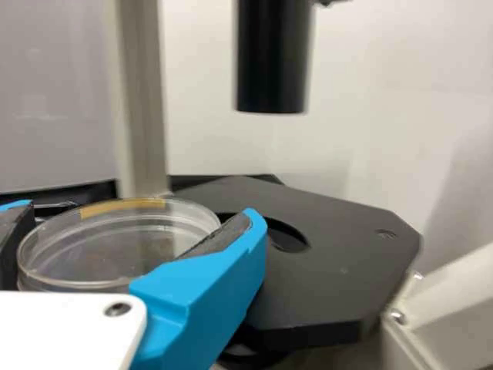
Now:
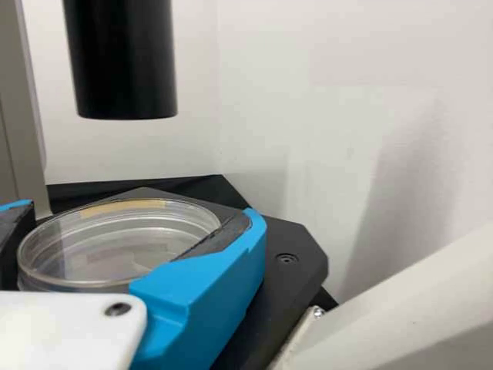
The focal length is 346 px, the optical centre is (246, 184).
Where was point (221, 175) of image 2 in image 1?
[271, 174]
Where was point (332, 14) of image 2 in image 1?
[405, 25]
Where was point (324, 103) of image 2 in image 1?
[392, 106]
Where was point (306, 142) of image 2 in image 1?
[370, 142]
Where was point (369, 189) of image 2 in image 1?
[435, 186]
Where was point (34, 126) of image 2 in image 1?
[161, 118]
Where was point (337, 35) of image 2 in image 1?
[408, 44]
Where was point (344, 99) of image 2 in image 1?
[413, 103]
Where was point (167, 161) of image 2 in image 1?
[223, 157]
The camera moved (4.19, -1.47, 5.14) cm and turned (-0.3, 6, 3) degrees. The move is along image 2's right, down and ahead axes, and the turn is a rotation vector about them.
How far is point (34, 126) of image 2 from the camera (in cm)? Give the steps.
Same point in image 1: (161, 118)
Lens distortion: small
Without the rotation = (161, 118) rotated by (0.3, -6, -3) degrees = (118, 120)
Disparity in x = 118 - 34 = 84 px
Pixels from centre = 118 - 246 = -128 px
Depth = (focal length · move right - pixels from centre · move ahead) / disparity = (346 · 4.19 - (-128) · 5.14) / 84 = (1449.74 - (-657.92)) / 84 = 2107.66 / 84 = 25.1 cm
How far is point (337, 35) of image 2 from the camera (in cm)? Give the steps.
Same point in image 1: (408, 44)
Lens distortion: small
Without the rotation = (408, 44) rotated by (0.3, -6, -3) degrees = (359, 41)
Disparity in x = 359 - 337 = 22 px
Pixels from centre = 359 - 246 = 113 px
Depth = (focal length · move right - pixels from centre · move ahead) / disparity = (346 · 4.19 - 113 · 5.14) / 22 = (1449.74 - 580.82) / 22 = 868.92 / 22 = 39.5 cm
